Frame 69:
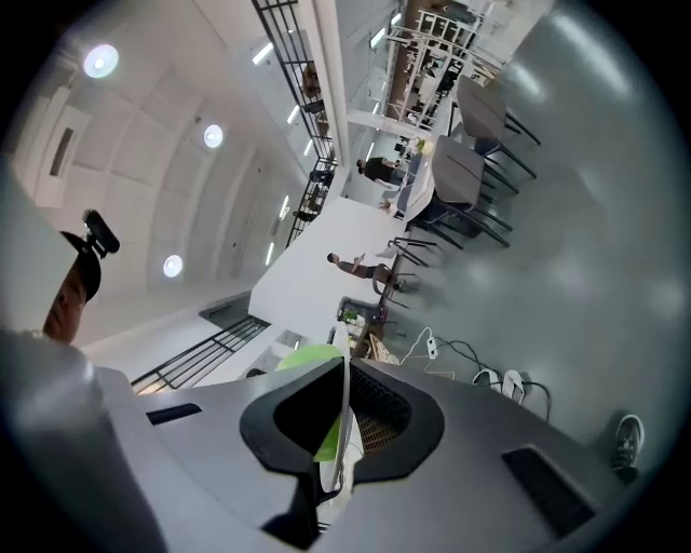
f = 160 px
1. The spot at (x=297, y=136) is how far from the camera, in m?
5.46 meters
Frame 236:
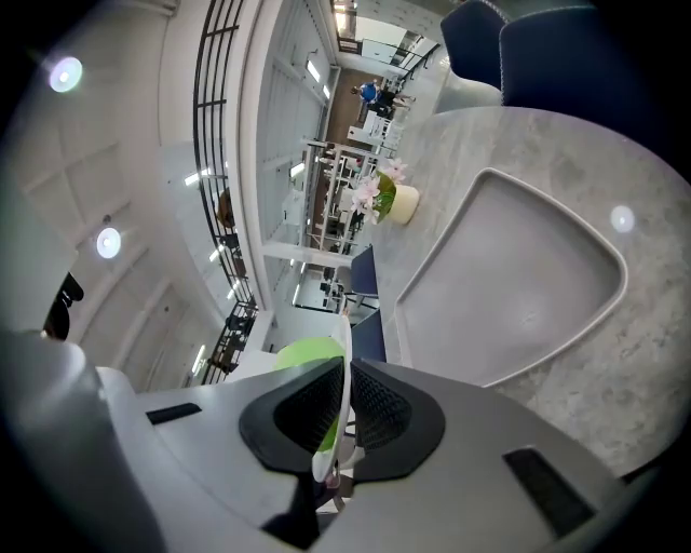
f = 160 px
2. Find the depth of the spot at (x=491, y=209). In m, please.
0.19 meters
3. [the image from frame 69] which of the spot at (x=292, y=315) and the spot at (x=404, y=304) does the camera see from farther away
the spot at (x=292, y=315)
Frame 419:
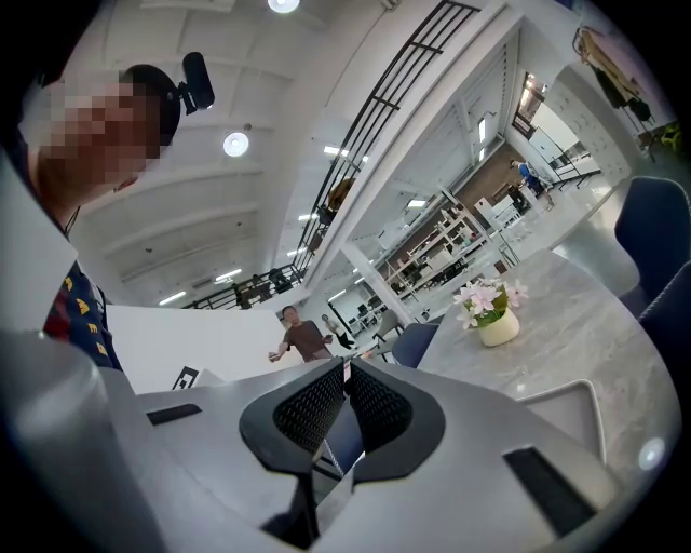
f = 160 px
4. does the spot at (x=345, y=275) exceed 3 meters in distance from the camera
yes
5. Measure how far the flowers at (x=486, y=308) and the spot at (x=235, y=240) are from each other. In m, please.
7.18 meters
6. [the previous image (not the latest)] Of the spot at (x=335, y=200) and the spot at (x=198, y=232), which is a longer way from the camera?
the spot at (x=198, y=232)
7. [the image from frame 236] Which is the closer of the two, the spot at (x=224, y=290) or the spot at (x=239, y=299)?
the spot at (x=239, y=299)
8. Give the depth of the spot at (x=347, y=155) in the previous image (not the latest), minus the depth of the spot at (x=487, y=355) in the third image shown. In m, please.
1.98 meters
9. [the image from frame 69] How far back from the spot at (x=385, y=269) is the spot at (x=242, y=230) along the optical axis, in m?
3.32 meters
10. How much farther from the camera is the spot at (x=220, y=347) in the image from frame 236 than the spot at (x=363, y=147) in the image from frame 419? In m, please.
1.18 meters
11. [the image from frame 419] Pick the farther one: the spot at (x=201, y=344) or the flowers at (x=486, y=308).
the spot at (x=201, y=344)
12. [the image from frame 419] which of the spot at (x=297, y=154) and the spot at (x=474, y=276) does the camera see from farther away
the spot at (x=297, y=154)
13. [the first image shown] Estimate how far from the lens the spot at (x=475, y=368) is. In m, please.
0.90 meters
